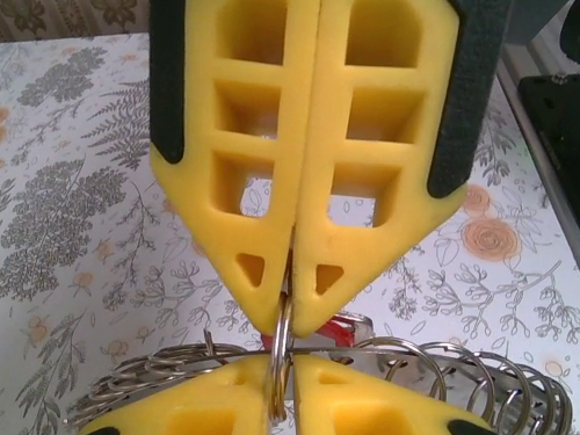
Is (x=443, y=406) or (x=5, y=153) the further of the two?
(x=5, y=153)

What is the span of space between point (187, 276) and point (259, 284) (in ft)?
0.87

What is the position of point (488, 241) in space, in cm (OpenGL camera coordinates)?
(14.3, -1.7, -32.9)

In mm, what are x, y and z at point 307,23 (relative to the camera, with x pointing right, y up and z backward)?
(3, 28, -64)

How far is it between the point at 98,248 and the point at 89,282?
0.03 metres

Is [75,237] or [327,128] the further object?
[75,237]

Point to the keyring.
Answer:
[456,377]

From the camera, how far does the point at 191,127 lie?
0.07m

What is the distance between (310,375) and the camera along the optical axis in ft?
0.26

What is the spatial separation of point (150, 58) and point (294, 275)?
0.137 feet

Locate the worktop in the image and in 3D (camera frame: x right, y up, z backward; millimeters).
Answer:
[38, 220], at (-217, -3, -381)

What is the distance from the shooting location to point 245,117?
0.08 meters

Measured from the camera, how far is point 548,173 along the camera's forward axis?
0.37 metres

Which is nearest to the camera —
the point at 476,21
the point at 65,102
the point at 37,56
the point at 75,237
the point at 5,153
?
the point at 476,21

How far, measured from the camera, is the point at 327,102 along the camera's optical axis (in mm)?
68

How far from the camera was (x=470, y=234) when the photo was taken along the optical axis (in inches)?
13.19

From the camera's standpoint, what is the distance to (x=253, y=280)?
0.08 meters

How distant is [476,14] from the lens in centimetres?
6.2
